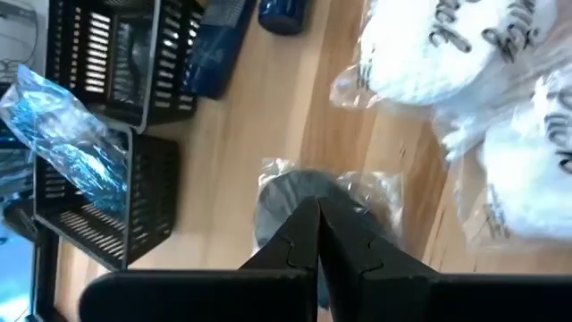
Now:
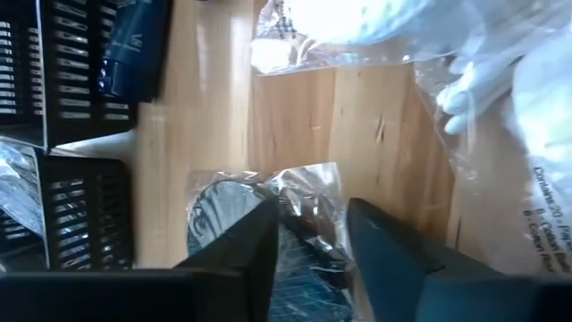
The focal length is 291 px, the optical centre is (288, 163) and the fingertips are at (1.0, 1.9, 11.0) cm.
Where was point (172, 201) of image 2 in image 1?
[223, 177]
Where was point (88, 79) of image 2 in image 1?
[173, 76]
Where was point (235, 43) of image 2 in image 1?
[301, 69]
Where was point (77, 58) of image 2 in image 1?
[170, 60]
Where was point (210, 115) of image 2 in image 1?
[269, 119]
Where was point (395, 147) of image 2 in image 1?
[414, 161]
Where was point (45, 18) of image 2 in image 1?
[159, 30]
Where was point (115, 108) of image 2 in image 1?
[185, 100]
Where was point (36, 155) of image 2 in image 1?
[131, 133]
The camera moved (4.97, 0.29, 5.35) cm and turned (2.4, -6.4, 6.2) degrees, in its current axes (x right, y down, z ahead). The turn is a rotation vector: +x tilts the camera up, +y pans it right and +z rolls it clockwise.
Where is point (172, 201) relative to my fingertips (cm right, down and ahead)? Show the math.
In image 1: (223, 177)
Lens distortion: small
Without the rotation = (223, 177) rotated by (-2.4, 6.4, -6.2) degrees = (259, 194)
Parallax in x = 259 − 172 = 87 px
Pixels from centre = 259 − 288 = -29 px
Depth = (focal length × move right − pixels from centre × move ahead) ÷ parallax = (291 × 4.97 − (-29) × 5.35) ÷ 87 = (1446.27 − (-155.15)) ÷ 87 = 1601.42 ÷ 87 = 18.4 cm
Right of the camera = (x − centre x) × depth ÷ focal length = (172 − 288) × 18.4 ÷ 291 = -7.3 cm
Down from the camera = (y − centre y) × depth ÷ focal length = (201 − 163) × 18.4 ÷ 291 = 2.4 cm
Offset = (right, down, depth) − fingertips = (-7.3, 2.4, 18.4) − (1.0, 1.9, 11.0) = (-8.3, 0.5, 7.4) cm
Between the fingers? no
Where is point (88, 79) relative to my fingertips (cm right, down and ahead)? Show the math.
In image 1: (173, 76)
Lens distortion: small
Without the rotation = (173, 76) rotated by (-2.4, 6.4, -6.2) degrees = (203, 103)
Parallax in x = 203 − 88 = 115 px
Pixels from centre = 203 − 288 = -85 px
Depth = (focal length × move right − pixels from centre × move ahead) ÷ parallax = (291 × 4.97 − (-85) × 5.35) ÷ 115 = (1446.27 − (-454.75)) ÷ 115 = 1901.02 ÷ 115 = 16.5 cm
Right of the camera ≈ -11.5 cm
Down from the camera ≈ -4.9 cm
Offset = (right, down, depth) − fingertips = (-11.5, -4.9, 16.5) − (1.0, 1.9, 11.0) = (-12.5, -6.8, 5.5) cm
Between the fingers? no
